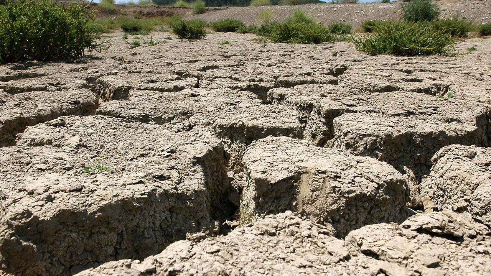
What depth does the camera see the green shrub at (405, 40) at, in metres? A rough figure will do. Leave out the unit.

3.9

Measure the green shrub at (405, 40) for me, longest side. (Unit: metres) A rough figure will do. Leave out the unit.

0.8

